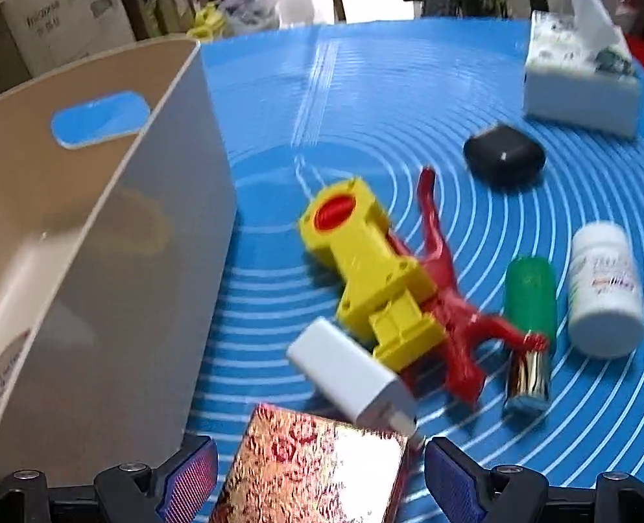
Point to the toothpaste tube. Toothpaste tube not found.
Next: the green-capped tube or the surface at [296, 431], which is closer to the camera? The surface at [296, 431].
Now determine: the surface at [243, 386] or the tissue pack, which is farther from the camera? The tissue pack.
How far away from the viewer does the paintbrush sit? Not in the image.
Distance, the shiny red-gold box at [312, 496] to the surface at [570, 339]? 13.2 cm.
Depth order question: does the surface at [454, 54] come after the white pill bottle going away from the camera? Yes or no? Yes.
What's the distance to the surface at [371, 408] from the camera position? 16.7 cm.
